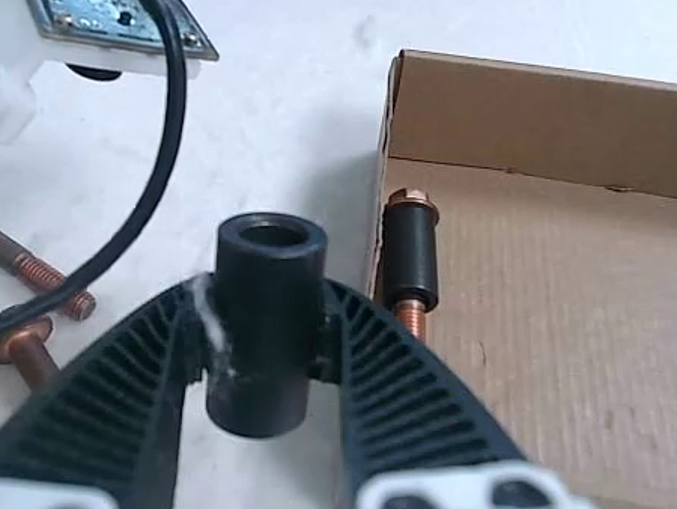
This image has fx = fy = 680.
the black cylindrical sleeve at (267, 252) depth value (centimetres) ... 11.4
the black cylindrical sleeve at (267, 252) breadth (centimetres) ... 1.8
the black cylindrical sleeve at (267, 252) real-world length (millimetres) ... 41
